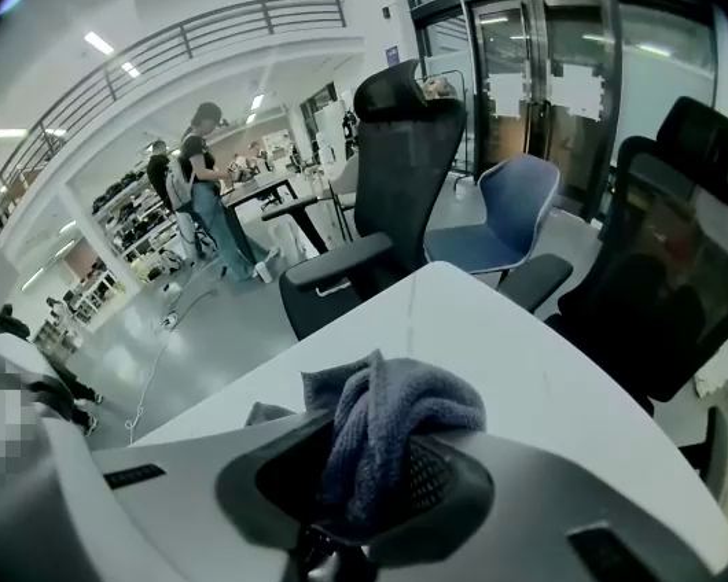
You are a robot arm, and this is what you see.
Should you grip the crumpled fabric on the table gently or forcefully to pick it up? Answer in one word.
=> Gently
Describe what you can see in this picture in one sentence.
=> A bluish-grey cloth lies at the gripper by a white table, with black office chairs and a blue chair beyond it, and people standing in a large, bright indoor space with a railed upper level.
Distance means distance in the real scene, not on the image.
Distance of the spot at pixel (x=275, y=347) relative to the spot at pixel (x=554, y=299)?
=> I'd say 182.4 cm.
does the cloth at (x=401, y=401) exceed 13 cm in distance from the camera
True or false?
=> false
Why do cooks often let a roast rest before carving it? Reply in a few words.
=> To keep the juices in
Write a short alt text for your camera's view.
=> A robot gripper at a crumpled cloth on a white table in a busy open workspace.
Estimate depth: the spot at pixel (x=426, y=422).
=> The spot at pixel (x=426, y=422) sits about 6.7 cm away.
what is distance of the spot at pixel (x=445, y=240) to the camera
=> Around 95.5 cm.
